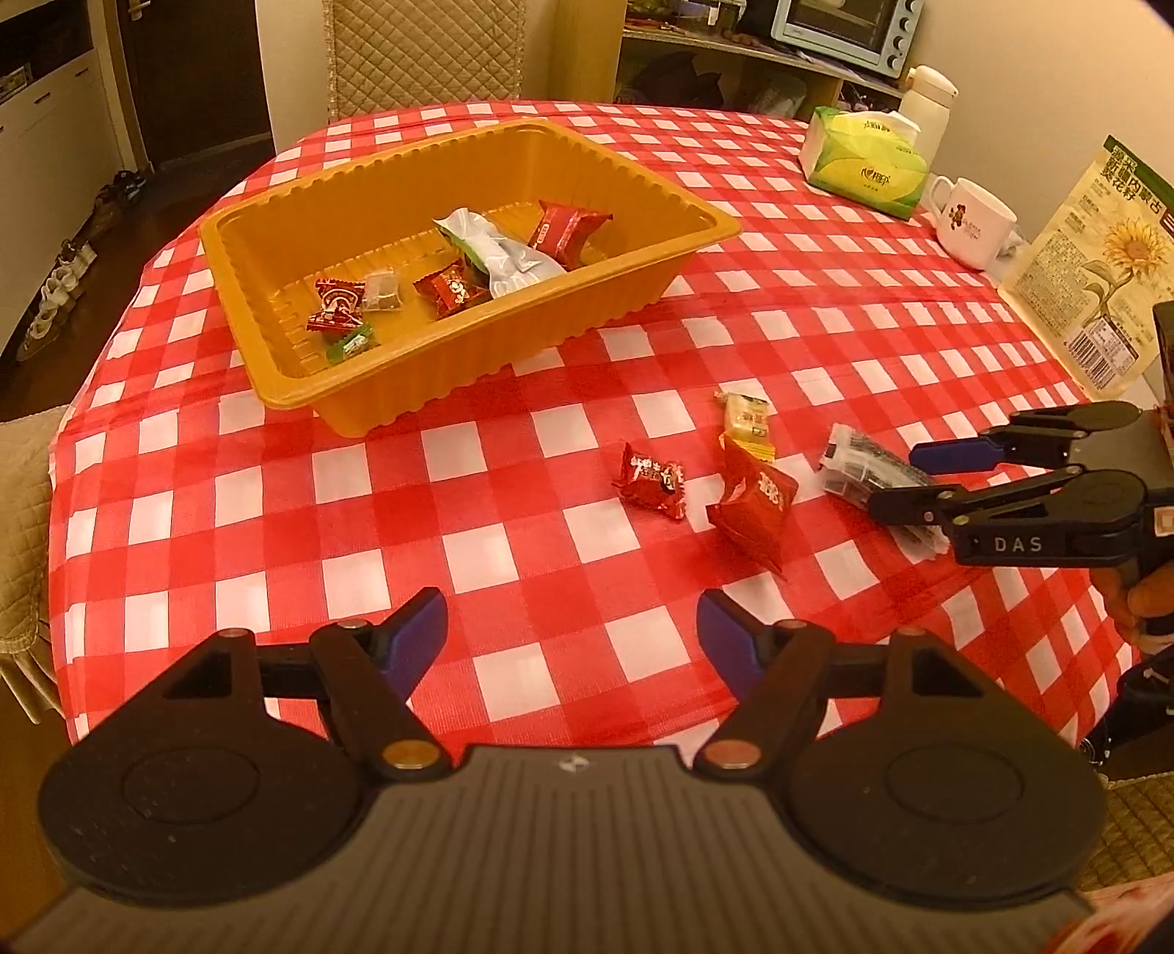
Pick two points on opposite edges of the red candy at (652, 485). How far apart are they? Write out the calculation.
Actual span ≈ 2.1 cm
Edges: (644, 506), (661, 463)
Span in the image = √((661 − 644)² + (506 − 463)²) = 46 px
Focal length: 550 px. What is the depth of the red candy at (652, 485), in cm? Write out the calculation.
Depth = focal length × actual span ÷ span in the image = 550 × 2.1 ÷ 46 = 25.1 cm
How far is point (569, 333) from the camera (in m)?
0.304
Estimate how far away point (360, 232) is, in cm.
34.0
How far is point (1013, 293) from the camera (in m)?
0.448
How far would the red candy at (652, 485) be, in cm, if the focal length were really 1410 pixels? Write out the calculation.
Depth = focal length × actual span ÷ span in the image = 1410 × 2.1 ÷ 46 = 64.4 cm
